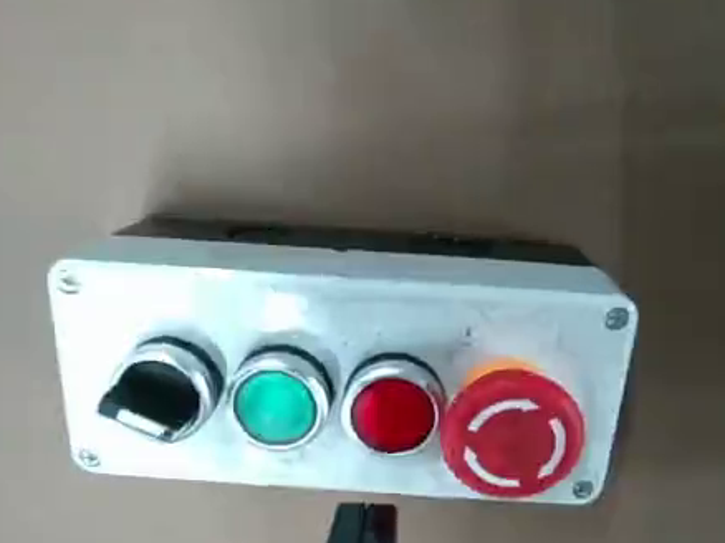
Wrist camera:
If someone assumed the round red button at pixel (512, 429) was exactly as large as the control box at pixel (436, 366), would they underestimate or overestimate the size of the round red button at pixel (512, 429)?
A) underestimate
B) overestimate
B
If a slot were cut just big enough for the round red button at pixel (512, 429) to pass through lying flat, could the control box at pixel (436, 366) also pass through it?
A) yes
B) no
B
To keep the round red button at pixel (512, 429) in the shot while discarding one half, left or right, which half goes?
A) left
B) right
A
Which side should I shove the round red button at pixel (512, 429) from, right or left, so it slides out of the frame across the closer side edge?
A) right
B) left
B
